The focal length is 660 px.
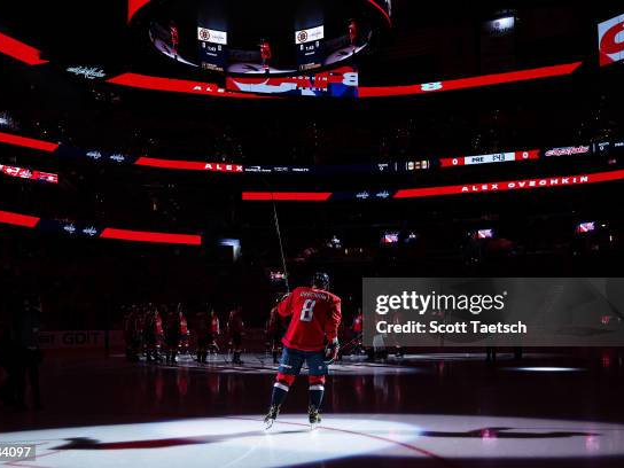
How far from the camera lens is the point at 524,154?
1623 inches

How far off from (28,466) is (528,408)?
7.00 m

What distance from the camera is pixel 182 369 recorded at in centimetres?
1805

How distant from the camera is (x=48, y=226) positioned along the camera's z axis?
35.8 meters

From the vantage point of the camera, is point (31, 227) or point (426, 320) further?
point (31, 227)

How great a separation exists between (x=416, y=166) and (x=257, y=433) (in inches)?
1480

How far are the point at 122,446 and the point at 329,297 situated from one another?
3.01 m

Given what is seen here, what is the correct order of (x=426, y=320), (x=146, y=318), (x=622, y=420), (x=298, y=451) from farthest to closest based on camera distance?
(x=426, y=320), (x=146, y=318), (x=622, y=420), (x=298, y=451)

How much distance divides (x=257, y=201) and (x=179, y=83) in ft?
31.8

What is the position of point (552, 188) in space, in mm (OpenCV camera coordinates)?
(15018, -2834, 41608)

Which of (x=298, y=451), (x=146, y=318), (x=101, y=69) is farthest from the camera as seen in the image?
(x=101, y=69)

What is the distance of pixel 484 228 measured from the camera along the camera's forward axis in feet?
134

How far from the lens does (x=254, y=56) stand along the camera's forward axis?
21.2 m

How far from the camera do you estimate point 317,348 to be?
8143 millimetres

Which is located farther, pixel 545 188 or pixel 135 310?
pixel 545 188

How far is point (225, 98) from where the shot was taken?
45.6m

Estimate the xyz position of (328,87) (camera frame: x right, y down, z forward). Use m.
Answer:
(0.98, -8.63, 39.03)

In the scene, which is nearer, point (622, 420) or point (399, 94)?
point (622, 420)

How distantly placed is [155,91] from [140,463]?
4058 cm

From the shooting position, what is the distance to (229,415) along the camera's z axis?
913 cm

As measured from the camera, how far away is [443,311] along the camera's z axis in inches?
1070

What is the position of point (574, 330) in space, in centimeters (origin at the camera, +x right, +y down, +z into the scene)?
(1016, 376, 2582)

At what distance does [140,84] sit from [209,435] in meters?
38.8
